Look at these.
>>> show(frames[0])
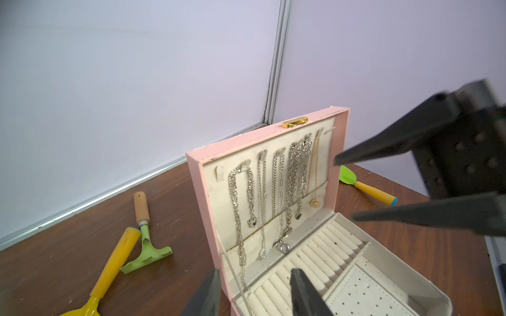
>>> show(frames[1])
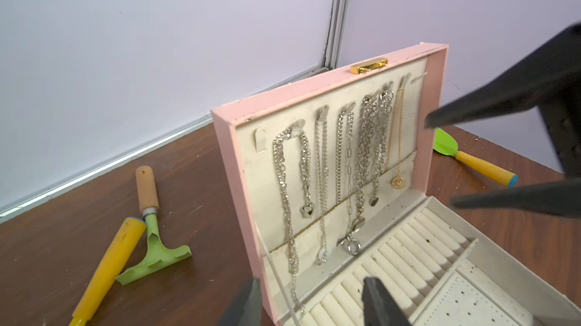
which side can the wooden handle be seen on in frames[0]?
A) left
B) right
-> A
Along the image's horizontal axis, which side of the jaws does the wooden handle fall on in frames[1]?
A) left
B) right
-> A
